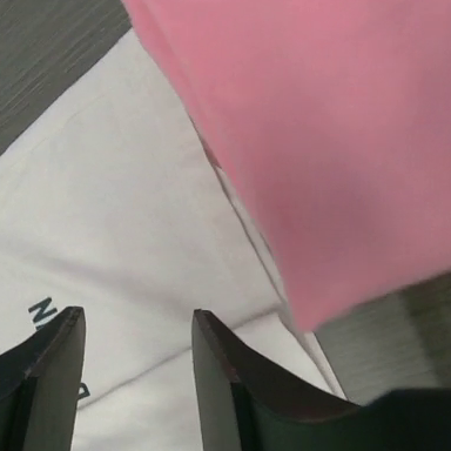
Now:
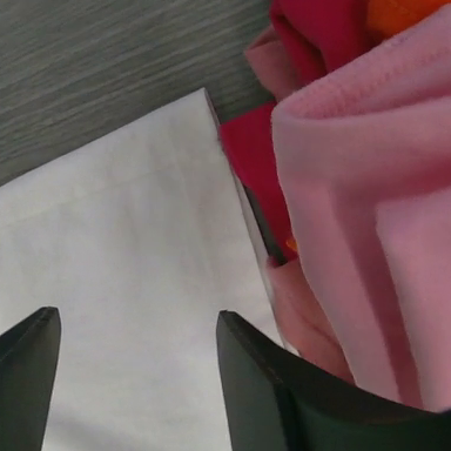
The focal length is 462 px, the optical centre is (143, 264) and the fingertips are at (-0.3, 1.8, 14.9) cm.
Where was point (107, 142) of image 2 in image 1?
[94, 69]
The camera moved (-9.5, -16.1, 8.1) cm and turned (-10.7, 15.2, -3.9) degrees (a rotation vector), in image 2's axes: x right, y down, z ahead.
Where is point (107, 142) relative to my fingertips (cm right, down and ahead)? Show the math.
Match in image 1: (94, 69)
Lens distortion: small
Corrected for the turn = (94, 69) rotated by (10.7, -15.2, 3.9) degrees = (-31, -69)
Parallax in y = -69 - 142 = -211 px
Pixels from centre = -69 - 264 = -333 px
Depth = (focal length * move down - pixels from centre * move ahead) / parallax = (462 * (-16.1) - (-333) * 8.1) / (-211) = (-7438.2 - (-2697.3)) / (-211) = -4740.9 / (-211) = 22.5 cm
Right of the camera = (x - centre x) * depth / focal length = (107 - 143) * 22.5 / 462 = -1.8 cm
Down from the camera = (y - centre y) * depth / focal length = (142 - 264) * 22.5 / 462 = -5.9 cm
Offset = (right, down, depth) - fingertips = (-1.8, -5.9, 22.5) - (-0.3, 1.8, 14.9) = (-1.5, -7.7, 7.6) cm
Is that point where the fingertips would close? no
